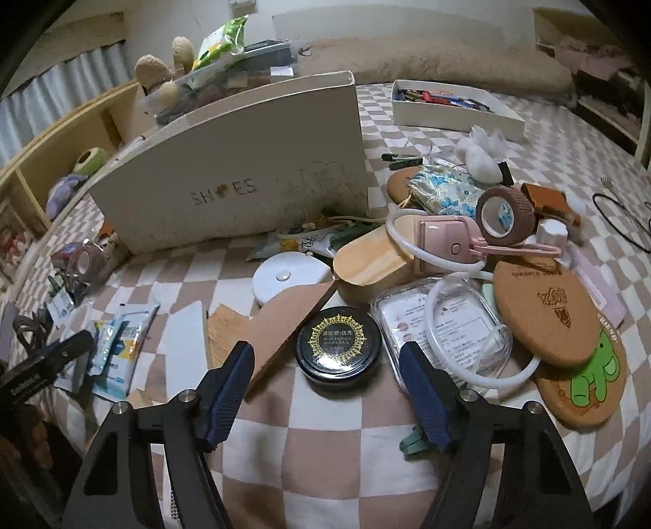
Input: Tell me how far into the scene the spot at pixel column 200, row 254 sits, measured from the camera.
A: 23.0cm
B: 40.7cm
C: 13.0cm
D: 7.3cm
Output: A
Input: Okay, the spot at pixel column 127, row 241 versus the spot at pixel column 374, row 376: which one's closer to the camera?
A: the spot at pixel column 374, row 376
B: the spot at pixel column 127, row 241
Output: A
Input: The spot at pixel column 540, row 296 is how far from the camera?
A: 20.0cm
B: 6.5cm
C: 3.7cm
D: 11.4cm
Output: D
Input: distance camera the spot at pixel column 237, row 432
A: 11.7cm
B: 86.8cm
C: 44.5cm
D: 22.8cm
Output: A
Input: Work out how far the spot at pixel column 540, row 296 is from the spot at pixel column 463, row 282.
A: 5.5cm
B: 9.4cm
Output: A
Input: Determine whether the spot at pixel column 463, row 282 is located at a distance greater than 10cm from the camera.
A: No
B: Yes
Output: B
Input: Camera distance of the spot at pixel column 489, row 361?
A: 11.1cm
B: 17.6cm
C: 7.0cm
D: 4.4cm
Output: A
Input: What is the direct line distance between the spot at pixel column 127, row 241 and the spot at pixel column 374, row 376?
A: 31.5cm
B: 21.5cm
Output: A
